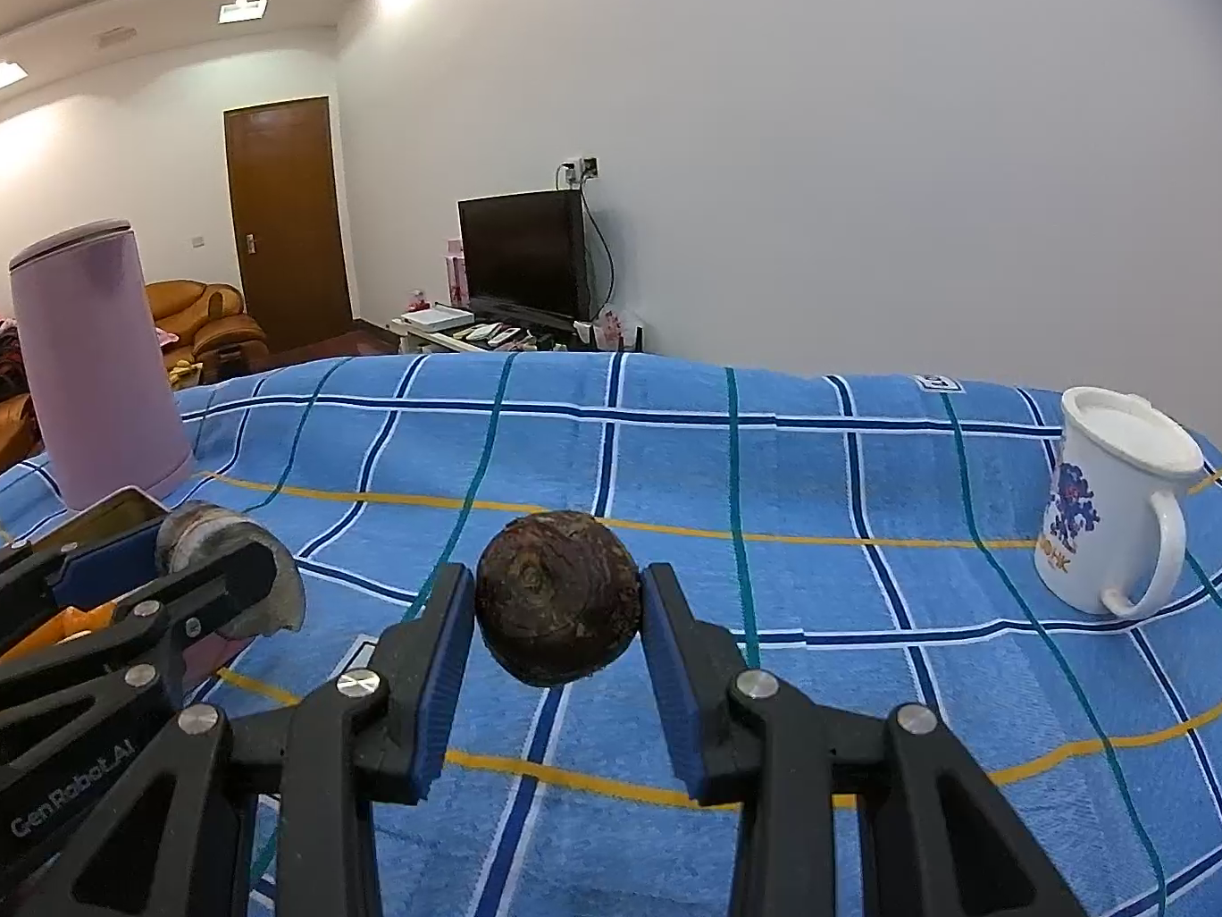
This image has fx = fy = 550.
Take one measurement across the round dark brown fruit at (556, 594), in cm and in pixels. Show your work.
Physical size ≈ 3.9 cm
Opposite edges: (532, 514), (582, 676)
Apparent size = √((582 - 532)² + (676 - 514)²) = 170 px
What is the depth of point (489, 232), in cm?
205.3
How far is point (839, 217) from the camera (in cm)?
109.7
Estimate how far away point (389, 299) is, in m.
3.597
